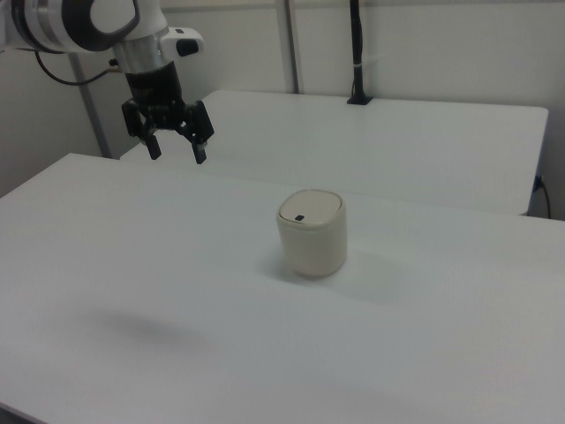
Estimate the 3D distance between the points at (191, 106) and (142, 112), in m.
0.095
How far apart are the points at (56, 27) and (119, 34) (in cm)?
7.5
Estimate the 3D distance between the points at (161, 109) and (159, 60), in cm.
8.9
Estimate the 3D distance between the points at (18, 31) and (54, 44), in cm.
5.5
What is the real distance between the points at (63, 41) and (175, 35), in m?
0.163
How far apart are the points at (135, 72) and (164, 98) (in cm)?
5.5
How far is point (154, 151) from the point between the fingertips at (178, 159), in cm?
4.6
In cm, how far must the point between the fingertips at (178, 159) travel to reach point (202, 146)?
6.1
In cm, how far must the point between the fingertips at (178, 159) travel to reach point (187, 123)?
7.2
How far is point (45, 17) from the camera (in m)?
0.657
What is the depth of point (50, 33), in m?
0.667
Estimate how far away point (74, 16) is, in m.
0.643
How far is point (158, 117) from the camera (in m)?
0.850
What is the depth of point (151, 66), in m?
0.770
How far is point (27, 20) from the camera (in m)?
0.676
